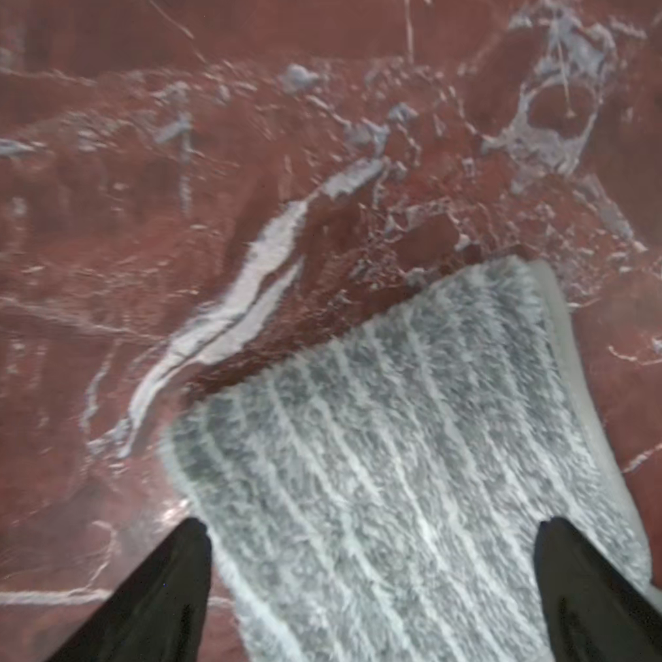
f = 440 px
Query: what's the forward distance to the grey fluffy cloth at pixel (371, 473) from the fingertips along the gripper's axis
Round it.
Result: 0.04 m
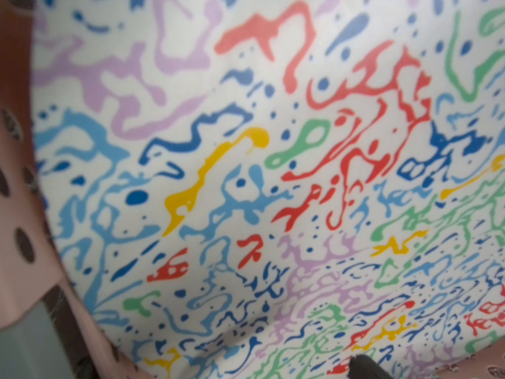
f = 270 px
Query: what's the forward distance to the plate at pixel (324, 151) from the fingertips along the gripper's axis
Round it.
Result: 0.02 m
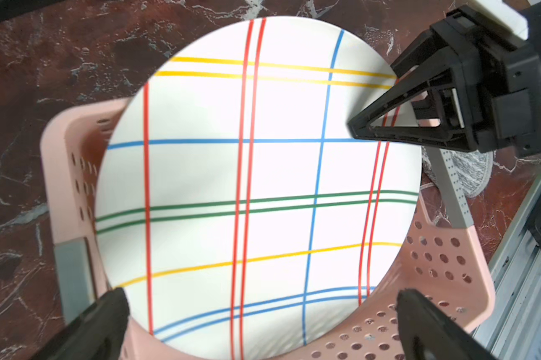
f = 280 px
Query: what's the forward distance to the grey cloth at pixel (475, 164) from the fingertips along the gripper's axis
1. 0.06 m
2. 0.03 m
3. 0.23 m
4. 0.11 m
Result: 3
